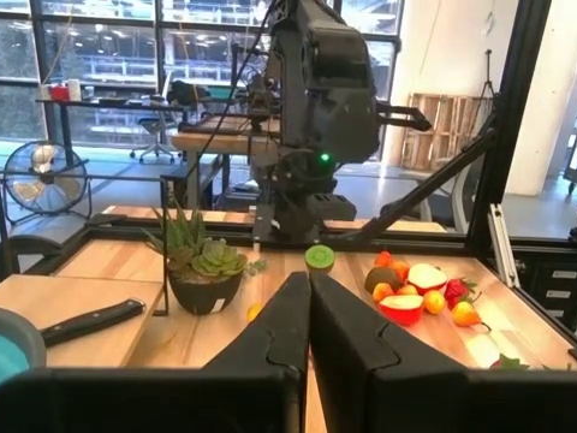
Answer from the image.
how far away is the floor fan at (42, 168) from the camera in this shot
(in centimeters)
The floor fan at (42, 168) sits about 284.6 centimeters away.
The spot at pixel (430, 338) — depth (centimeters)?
Looks like 49.6 centimeters.
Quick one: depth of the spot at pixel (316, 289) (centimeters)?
It's 9.1 centimeters away.
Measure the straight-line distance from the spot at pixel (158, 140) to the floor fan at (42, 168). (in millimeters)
Somewhere around 1213 millimeters.
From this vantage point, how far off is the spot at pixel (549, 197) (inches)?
Its depth is about 155.8 inches.
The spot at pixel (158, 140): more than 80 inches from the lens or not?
yes
